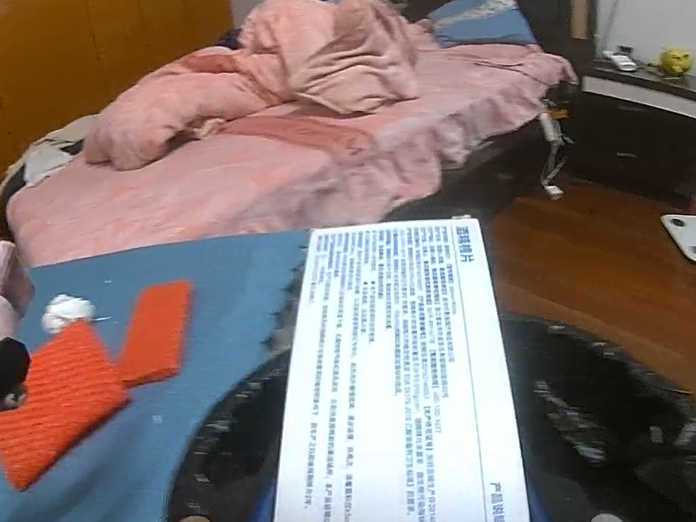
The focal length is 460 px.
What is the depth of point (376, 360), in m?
0.111
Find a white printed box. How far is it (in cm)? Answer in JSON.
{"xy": [400, 395], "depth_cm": 10.5}
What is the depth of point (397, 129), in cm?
100.9
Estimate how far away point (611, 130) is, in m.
1.447
